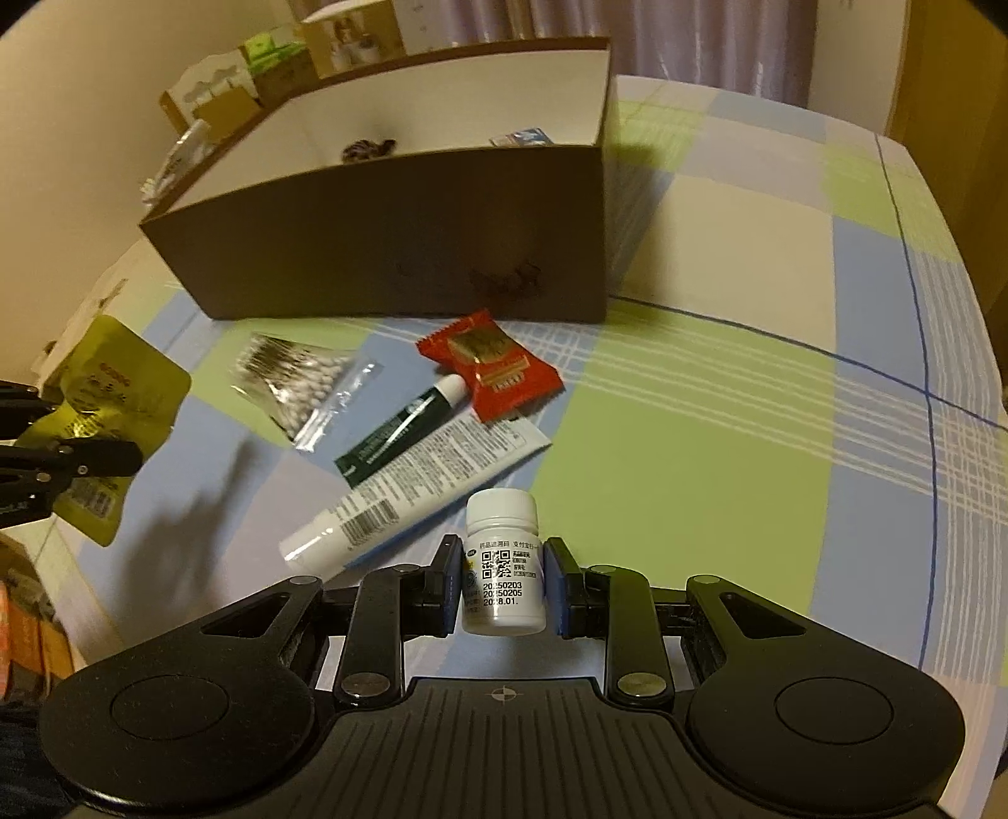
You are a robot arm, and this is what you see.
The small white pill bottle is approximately 0.021m in width.
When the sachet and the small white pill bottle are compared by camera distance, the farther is the sachet.
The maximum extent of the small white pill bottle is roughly 0.043m.
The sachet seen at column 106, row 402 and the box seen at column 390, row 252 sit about 0.181m from each other.
